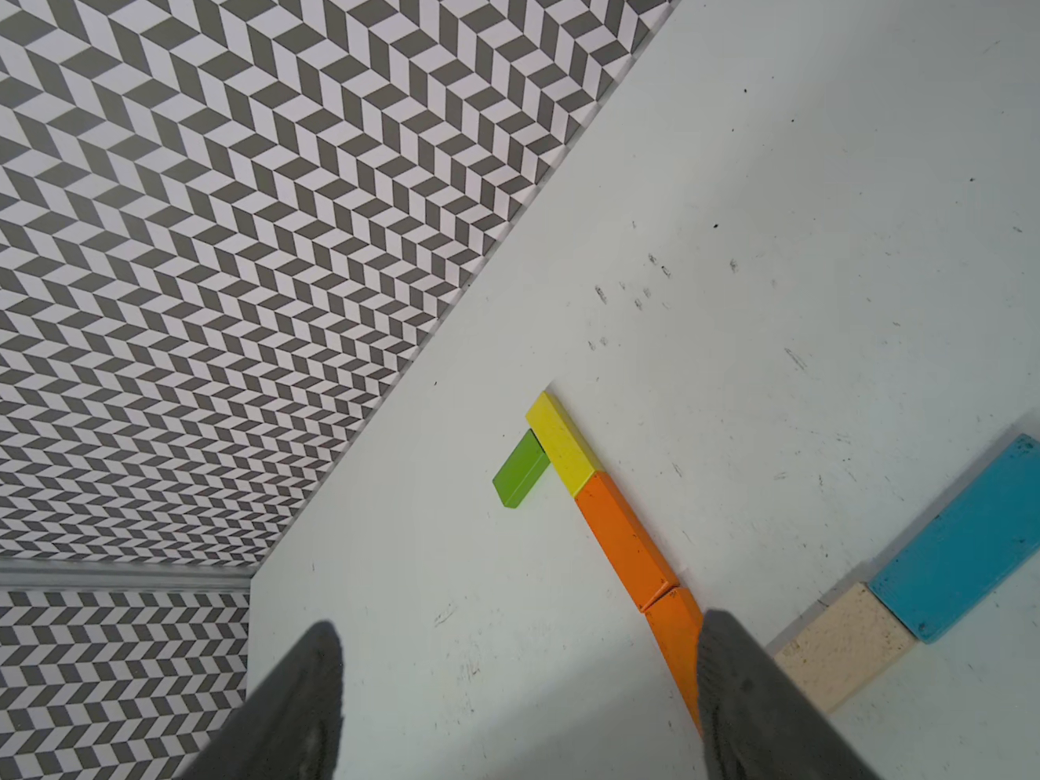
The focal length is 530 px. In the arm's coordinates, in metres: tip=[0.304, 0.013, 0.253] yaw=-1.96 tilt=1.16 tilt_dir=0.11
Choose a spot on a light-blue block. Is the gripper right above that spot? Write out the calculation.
Light-blue block: at (1030, 493)
Going straight down, the gripper lands at: (880, 641)
Error right in the image ≈ 0.066 m
Error up in the image ≈ 0.050 m
Image right, in the arm's axes = (cos(yaw), sin(yaw)) = (cos(-1.96), sin(-1.96)) = (-0.379, -0.925)
Image up, in the arm's axes = (-sin(yaw), cos(yaw)) = (0.925, -0.379)
Move = error right · image right + error up · image up = 0.066 · (-0.379, -0.925) + 0.050 · (0.925, -0.379) = (0.021, -0.080) m
Goal = tip + move = (0.304, 0.013) + (0.021, -0.080) = (0.325, -0.067) m
Distance to move = √(0.021² + (-0.080)²) = 0.083 m
Lined up (within 0.02 m)? 0.083 ≥ 0.02, so no
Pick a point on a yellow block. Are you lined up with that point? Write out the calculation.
Yellow block: at (565, 447)
Going straight down, the gripper lands at: (880, 641)
Error right in the image ≈ -0.161 m
Error up in the image ≈ 0.117 m
Image right, in the arm's axes = (cos(yaw), sin(yaw)) = (cos(-1.96), sin(-1.96)) = (-0.379, -0.925)
Image up, in the arm's axes = (-sin(yaw), cos(yaw)) = (0.925, -0.379)
Move = error right · image right + error up · image up = -0.161 · (-0.379, -0.925) + 0.117 · (0.925, -0.379) = (0.169, 0.105) m
Goal = tip + move = (0.304, 0.013) + (0.169, 0.105) = (0.473, 0.118) m
Distance to move = √(0.169² + 0.105²) = 0.199 m
Lined up (within 0.02 m)? 0.199 ≥ 0.02, so no
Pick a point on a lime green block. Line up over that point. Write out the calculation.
Lime green block: at (523, 467)
Going straight down, the gripper lands at: (880, 641)
Error right in the image ≈ -0.203 m
Error up in the image ≈ 0.110 m
Image right, in the arm's axes = (cos(yaw), sin(yaw)) = (cos(-1.96), sin(-1.96)) = (-0.379, -0.925)
Image up, in the arm's axes = (-sin(yaw), cos(yaw)) = (0.925, -0.379)
Move = error right · image right + error up · image up = -0.203 · (-0.379, -0.925) + 0.110 · (0.925, -0.379) = (0.179, 0.146) m
Goal = tip + move = (0.304, 0.013) + (0.179, 0.146) = (0.483, 0.159) m
Distance to move = √(0.179² + 0.146²) = 0.231 m
Lined up already (within 0.02 m)? 0.231 ≥ 0.02, so no
